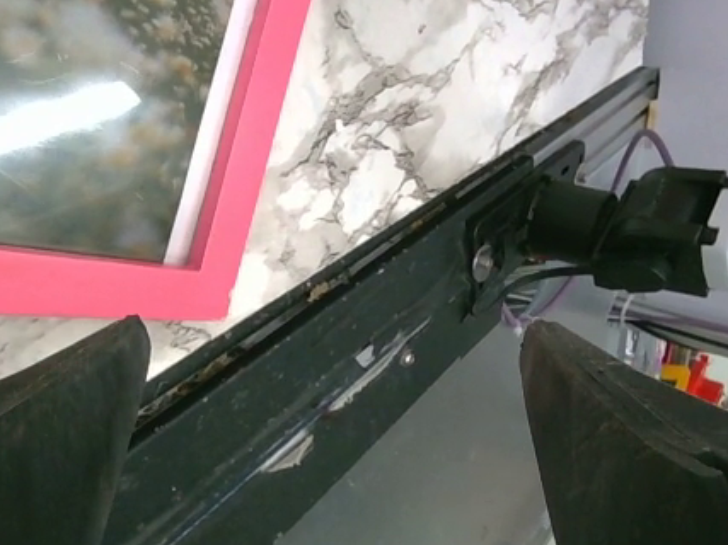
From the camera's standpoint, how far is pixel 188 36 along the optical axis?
0.785 ft

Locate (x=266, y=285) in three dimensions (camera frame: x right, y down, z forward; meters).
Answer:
(-0.047, 0.006, 0.326)

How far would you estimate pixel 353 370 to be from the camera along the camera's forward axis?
1.335 feet

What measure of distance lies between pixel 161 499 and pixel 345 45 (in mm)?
231

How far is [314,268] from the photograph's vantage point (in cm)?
35.2

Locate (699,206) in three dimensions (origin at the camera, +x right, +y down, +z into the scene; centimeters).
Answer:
(22.7, -4.5, 44.7)

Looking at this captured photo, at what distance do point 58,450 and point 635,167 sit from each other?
0.768m

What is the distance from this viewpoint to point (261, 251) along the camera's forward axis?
1.036 ft

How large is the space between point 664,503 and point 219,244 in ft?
0.703

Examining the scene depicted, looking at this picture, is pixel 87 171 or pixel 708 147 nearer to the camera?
pixel 87 171

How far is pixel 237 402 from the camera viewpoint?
33.4 cm

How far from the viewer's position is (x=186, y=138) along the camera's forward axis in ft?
0.824

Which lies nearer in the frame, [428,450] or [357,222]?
[357,222]

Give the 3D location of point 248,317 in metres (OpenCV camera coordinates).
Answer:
(-0.056, 0.021, 0.321)

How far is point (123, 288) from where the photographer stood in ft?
0.787

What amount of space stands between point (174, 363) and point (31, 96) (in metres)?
0.130

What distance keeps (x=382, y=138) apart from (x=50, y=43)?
196 millimetres

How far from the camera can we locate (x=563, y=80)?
54.3cm

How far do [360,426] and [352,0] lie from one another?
25.4 cm

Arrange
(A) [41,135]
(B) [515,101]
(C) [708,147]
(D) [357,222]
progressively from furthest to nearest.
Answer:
(C) [708,147], (B) [515,101], (D) [357,222], (A) [41,135]

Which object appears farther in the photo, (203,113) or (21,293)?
(203,113)

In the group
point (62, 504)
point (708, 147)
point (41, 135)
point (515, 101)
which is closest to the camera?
point (62, 504)

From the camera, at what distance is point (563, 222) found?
20.06 inches
